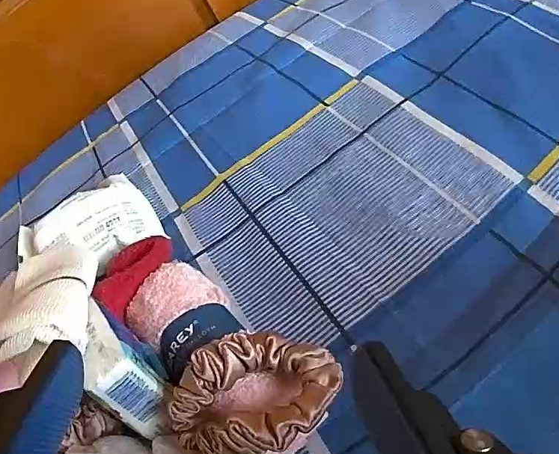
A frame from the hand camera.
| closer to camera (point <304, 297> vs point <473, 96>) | Point <304, 297>. |
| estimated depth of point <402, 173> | 10.8 inches. |
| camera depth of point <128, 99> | 17.5 inches. |
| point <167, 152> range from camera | 14.4 inches. |
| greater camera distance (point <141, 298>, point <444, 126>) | Point <444, 126>. |
